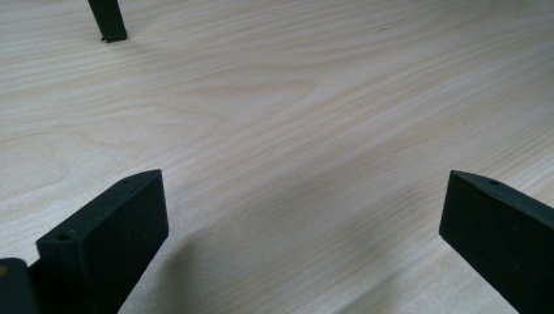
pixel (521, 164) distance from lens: 20.1 cm
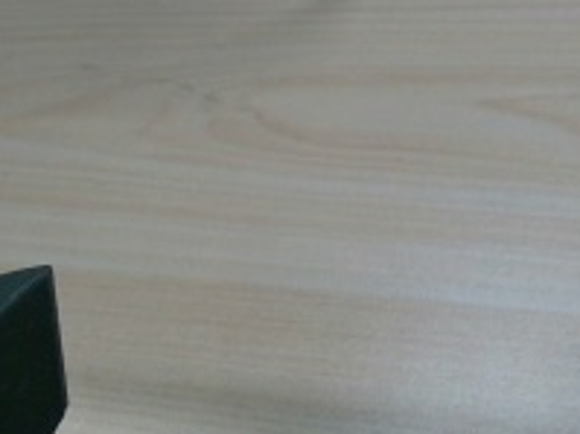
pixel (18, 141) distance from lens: 23.8 cm
